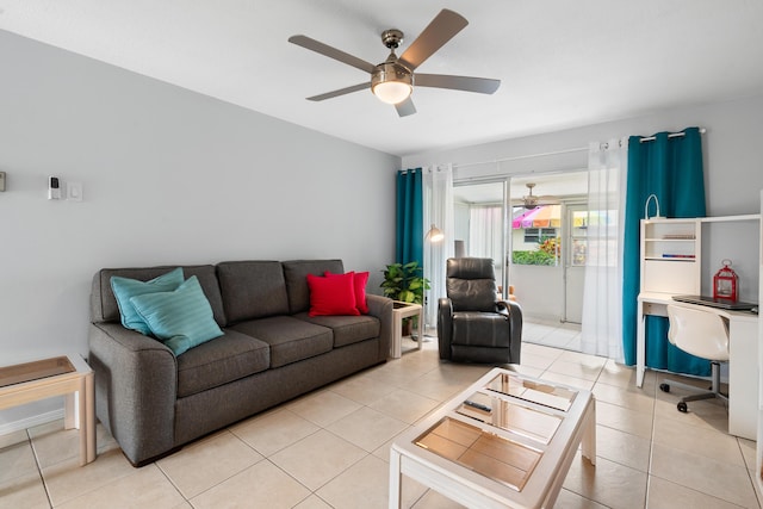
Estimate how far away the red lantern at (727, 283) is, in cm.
293.0
